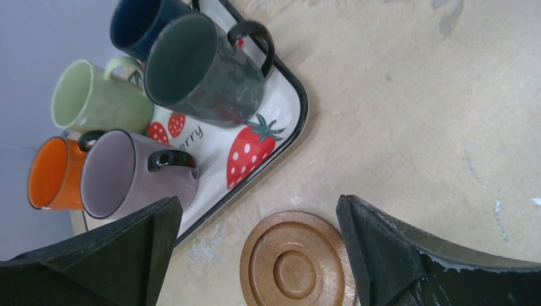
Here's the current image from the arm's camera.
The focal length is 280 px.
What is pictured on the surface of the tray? Red strawberries
Which way is the dark ringed coaster at pixel (x=295, y=264), left or right of the gripper jaws? right
Looking at this photo, what's the depth of the dark ringed coaster at pixel (x=295, y=264)? Answer in mm. 242mm
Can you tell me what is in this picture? Several mugs lie on a white tray with a dark rim and strawberry pictures, next to a round brown coaster on a light, worn surface, with dark gripper fingers at the bottom.
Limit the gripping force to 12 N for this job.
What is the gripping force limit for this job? 12 N
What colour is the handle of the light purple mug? The handle of the light purple mug is black.
